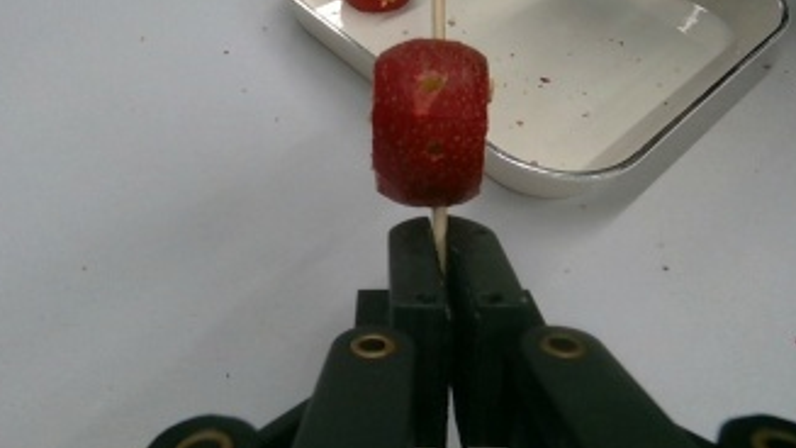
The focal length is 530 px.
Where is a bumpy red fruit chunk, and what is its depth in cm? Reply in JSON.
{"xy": [429, 96], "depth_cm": 7.4}
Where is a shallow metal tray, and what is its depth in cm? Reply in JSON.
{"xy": [624, 30], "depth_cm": 20.5}
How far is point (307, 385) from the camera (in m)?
0.126
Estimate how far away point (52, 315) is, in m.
0.133
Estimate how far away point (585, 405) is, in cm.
5.6
